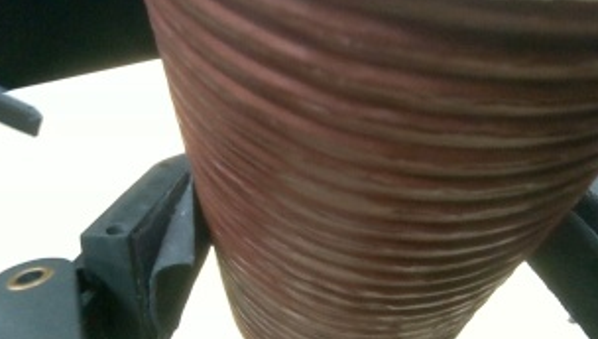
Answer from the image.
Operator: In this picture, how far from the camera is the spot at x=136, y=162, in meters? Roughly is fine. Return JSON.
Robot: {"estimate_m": 0.43}
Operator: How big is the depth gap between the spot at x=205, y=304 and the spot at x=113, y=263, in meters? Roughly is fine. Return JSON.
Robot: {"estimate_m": 0.23}
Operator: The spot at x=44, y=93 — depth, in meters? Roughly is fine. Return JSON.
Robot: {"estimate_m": 0.56}
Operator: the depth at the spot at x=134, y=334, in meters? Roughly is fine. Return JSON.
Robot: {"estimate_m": 0.07}
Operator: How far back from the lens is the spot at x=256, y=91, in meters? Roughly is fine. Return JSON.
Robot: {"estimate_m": 0.04}
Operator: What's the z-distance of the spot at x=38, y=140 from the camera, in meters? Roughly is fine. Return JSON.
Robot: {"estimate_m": 0.46}
